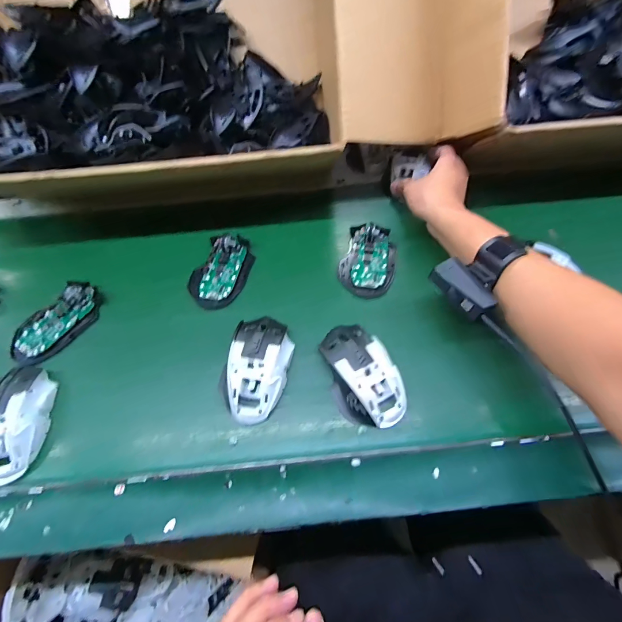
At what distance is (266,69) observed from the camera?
49.6 cm

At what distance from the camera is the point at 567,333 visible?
11.81 inches

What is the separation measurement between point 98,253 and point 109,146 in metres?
0.157

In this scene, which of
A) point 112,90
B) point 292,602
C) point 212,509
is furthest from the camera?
point 112,90

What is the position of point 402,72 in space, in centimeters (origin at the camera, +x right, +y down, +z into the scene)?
(11.6, -30.2, 40.6)

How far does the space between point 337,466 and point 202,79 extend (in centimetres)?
55.6

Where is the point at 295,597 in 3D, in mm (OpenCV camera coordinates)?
(-11, 211, 254)

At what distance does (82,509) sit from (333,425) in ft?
0.802

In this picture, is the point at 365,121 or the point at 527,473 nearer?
the point at 527,473

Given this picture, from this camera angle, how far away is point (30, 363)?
37.5 centimetres

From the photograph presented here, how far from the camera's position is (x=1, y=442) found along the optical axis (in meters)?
0.324

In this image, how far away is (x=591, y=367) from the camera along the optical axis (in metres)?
0.282

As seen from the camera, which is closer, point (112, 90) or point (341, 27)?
point (341, 27)

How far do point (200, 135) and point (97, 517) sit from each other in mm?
469

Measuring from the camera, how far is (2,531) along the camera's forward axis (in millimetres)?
308

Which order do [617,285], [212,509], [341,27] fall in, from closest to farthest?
[212,509] → [341,27] → [617,285]

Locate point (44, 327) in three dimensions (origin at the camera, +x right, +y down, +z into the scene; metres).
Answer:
(-0.326, 0.019, 0.407)

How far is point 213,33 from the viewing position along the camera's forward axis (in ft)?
1.562

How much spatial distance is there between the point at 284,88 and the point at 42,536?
1.977 feet

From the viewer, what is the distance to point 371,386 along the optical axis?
0.337 meters

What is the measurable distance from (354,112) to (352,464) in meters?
0.379

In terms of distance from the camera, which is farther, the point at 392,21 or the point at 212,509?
the point at 392,21

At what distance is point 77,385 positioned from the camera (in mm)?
398
